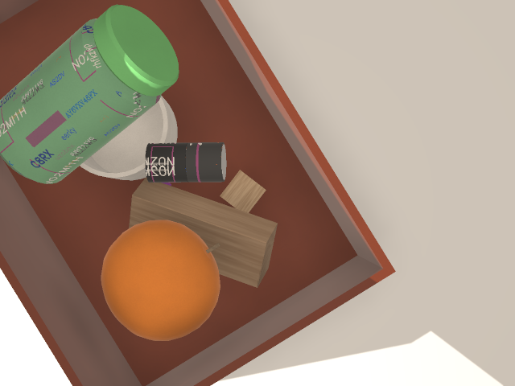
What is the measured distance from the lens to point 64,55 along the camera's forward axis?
64.3cm

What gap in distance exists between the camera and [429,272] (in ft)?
2.681

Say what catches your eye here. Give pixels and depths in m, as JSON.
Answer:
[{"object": "battery", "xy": [186, 162], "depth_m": 0.698}, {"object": "block", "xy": [212, 227], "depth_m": 0.756}]

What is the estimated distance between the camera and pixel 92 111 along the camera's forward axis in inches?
25.28

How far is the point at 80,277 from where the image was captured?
814mm

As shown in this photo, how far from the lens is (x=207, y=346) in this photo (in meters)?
0.814

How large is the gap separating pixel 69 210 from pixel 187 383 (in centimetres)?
20.0

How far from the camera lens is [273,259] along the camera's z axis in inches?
32.06

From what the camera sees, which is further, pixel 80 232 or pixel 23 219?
pixel 80 232

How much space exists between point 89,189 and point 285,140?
0.497 ft

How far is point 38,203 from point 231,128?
15.6 cm

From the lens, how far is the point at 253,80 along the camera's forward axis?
2.537 ft

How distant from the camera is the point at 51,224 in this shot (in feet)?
2.673

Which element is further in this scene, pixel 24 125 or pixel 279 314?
pixel 279 314

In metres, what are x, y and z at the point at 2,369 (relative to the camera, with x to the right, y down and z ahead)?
(-0.192, 0.133, 0.817)

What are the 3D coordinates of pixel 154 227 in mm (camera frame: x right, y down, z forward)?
(-69, 23, 723)

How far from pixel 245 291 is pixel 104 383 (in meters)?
0.152
